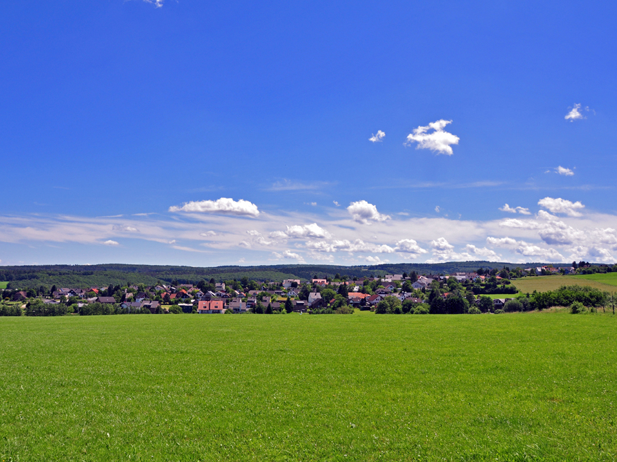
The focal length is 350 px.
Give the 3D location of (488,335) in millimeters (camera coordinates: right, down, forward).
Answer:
(17292, 10266, 34598)

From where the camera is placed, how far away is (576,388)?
1731 cm

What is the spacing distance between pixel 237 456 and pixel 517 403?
12.1m

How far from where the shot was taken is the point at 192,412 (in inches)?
560

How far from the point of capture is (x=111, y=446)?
11.4 metres

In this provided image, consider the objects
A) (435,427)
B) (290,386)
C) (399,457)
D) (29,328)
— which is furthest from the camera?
(29,328)

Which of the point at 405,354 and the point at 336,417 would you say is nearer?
the point at 336,417

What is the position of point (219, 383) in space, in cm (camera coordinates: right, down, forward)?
(-476, 815, 1836)

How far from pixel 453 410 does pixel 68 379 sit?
19.5 m

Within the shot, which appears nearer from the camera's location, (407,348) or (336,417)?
(336,417)

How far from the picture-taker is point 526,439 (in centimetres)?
1196

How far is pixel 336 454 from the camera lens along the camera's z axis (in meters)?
11.1

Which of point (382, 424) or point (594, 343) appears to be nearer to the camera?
point (382, 424)

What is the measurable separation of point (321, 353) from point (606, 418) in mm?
16375

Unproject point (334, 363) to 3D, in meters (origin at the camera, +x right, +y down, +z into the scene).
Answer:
(1.63, 8.71, 22.81)

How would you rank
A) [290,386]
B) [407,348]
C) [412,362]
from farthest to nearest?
[407,348] > [412,362] > [290,386]

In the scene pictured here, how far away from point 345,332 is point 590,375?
75.5 feet

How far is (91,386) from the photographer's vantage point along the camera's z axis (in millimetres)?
17586

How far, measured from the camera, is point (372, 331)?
39391mm

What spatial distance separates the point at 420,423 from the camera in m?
13.4

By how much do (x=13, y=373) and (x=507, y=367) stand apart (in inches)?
1143

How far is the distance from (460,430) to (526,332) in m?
28.6

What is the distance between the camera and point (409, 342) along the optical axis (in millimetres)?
31466
